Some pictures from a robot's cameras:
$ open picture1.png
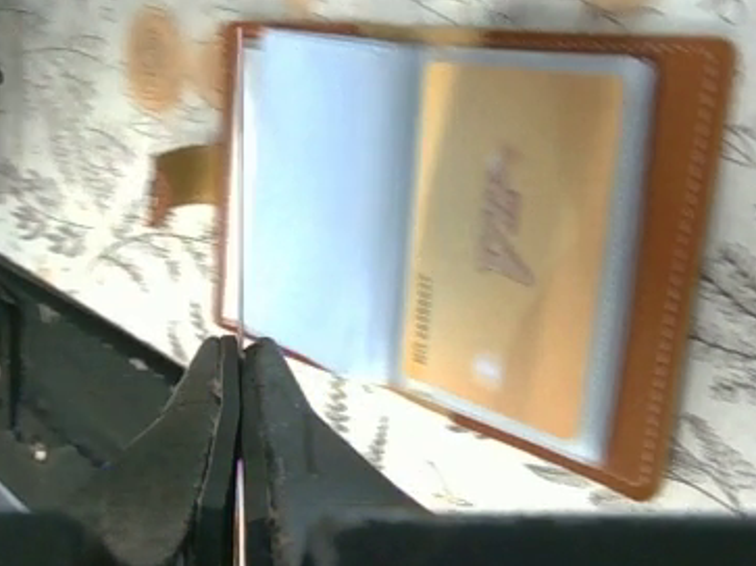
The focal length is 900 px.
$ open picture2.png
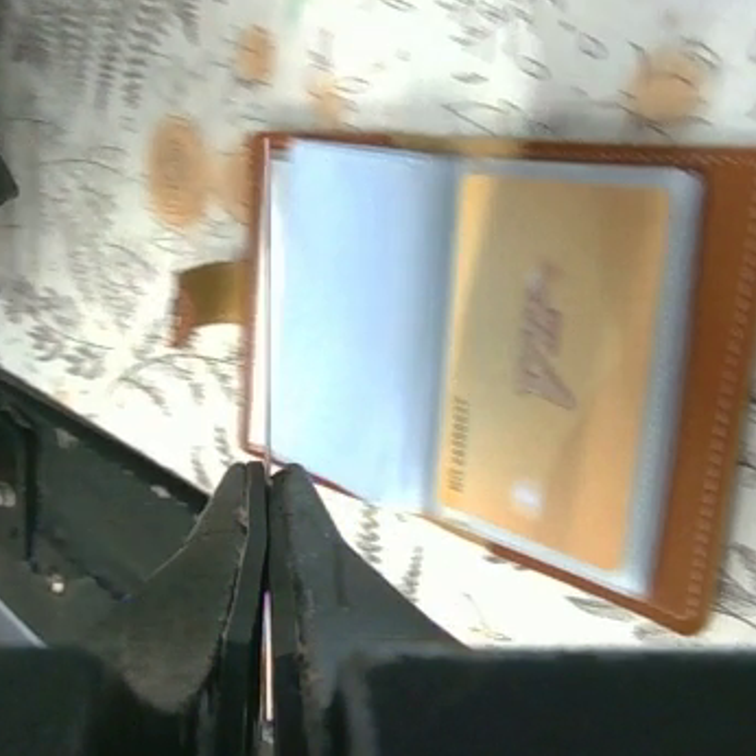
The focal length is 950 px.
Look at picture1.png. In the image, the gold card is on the right.
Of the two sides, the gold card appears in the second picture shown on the right.
